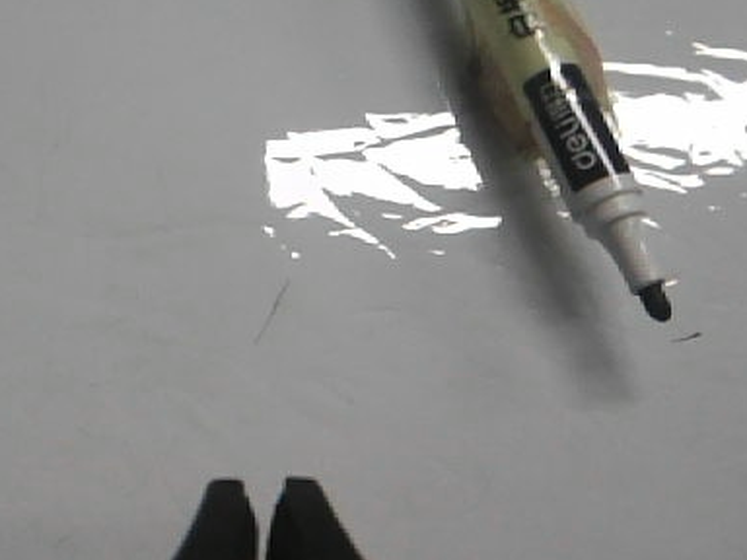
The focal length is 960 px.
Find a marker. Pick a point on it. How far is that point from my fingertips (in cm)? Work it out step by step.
Where the fingertips would meet: at (258, 548), depth ≈ 11.6 cm
Marker: at (543, 80), depth ≈ 21.0 cm
Ahead = object depth - fingertip depth = 21.0 - 11.6 = 9.4 cm
Right of the fingertips ≈ 6.2 cm
Down from the fingertips ≈ -7.6 cm
Straight-line distance = sqrt(ahead^2 + right^2 + down^2) = sqrt(9.4^2 + 6.2^2 + (-7.6)^2) = 13.6 cm
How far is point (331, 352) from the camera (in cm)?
21.2
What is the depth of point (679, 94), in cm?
23.7
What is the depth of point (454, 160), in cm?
23.1
